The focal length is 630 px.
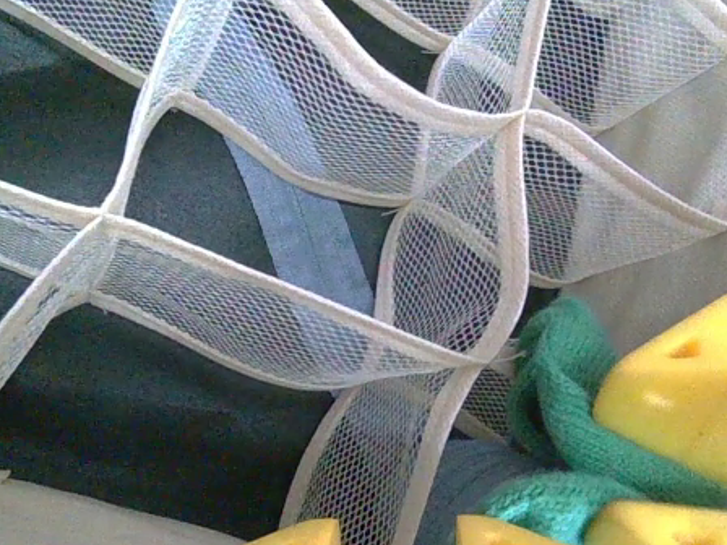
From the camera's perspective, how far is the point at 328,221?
20.6cm

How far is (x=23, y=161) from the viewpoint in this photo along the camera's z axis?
0.601ft

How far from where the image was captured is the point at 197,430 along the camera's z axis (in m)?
0.184

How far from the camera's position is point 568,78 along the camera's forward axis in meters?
0.228

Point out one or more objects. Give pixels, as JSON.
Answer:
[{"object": "blue-grey sock", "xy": [482, 487]}]

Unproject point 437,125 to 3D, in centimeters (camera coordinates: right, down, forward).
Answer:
(1.7, -3.4, 14.9)

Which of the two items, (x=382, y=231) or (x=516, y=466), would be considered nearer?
(x=516, y=466)

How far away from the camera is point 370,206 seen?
0.209 meters

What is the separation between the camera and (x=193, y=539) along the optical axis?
0.513 feet

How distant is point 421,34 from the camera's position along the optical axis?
23.1 centimetres

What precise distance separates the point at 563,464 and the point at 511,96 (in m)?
0.090

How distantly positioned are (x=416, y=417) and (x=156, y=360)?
83mm

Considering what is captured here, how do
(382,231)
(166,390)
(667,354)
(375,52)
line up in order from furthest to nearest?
1. (375,52)
2. (382,231)
3. (166,390)
4. (667,354)

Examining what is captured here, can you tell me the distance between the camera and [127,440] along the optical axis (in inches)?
6.97

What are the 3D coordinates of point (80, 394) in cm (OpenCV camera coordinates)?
(-7.8, 3.4, 17.5)

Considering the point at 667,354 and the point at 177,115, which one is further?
the point at 177,115

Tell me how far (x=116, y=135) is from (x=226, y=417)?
9.0cm

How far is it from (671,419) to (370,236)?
11.8 cm
